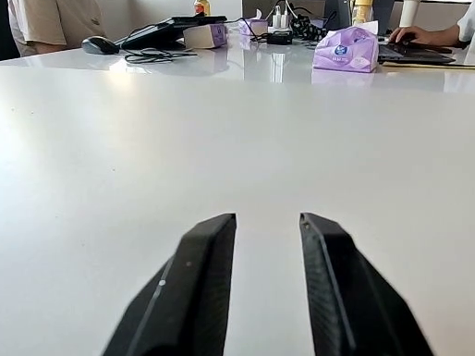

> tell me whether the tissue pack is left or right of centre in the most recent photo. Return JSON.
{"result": "right"}
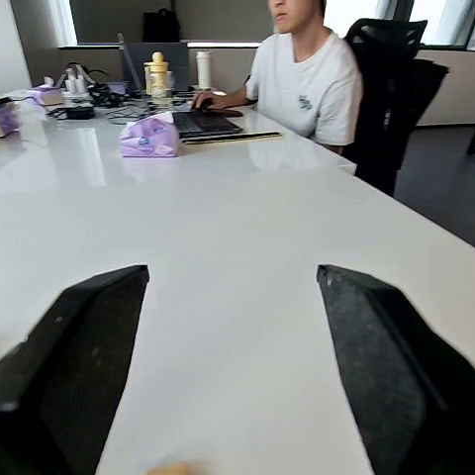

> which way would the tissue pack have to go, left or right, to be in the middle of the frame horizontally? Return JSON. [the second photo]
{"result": "right"}
